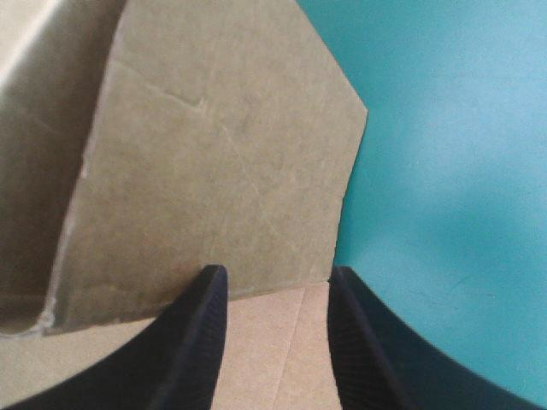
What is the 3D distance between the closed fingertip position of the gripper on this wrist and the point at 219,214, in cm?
3.0

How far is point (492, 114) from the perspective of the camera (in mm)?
215

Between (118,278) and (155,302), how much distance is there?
0.055 ft

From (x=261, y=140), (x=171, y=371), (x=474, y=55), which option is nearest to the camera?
(x=171, y=371)

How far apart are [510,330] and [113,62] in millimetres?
221

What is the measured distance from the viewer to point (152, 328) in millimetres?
84

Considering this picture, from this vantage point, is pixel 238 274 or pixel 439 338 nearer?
pixel 238 274

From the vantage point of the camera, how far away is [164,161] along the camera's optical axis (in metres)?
0.103

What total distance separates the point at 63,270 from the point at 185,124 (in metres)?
0.044

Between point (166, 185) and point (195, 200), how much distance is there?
0.043ft

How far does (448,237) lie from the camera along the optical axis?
0.226 m

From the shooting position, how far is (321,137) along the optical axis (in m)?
0.189

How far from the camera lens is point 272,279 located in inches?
6.94

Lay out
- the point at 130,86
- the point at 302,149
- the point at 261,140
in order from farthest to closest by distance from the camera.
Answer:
the point at 302,149
the point at 261,140
the point at 130,86

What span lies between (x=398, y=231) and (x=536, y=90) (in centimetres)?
9.7

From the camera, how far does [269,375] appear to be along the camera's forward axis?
275 mm

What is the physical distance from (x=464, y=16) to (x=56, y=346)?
38.8cm

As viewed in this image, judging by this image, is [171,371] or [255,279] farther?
[255,279]

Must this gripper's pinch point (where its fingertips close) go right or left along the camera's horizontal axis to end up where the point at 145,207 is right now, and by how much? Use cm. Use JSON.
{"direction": "left", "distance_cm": 3.2}

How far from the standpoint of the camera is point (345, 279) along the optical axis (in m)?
0.108

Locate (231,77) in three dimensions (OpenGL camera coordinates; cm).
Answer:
(-1.2, 3.0, -11.9)

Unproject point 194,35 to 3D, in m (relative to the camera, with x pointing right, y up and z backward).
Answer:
(-0.019, 0.036, -0.102)

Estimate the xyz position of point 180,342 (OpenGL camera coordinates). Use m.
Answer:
(-0.017, -0.029, -0.079)

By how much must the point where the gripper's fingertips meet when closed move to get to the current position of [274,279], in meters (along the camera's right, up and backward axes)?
(0.000, -0.008, -0.057)

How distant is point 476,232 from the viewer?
0.721 feet

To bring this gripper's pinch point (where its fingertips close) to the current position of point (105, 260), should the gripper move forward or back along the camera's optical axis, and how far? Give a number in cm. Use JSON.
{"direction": "back", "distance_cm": 2.8}

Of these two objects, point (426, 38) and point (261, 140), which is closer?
point (261, 140)
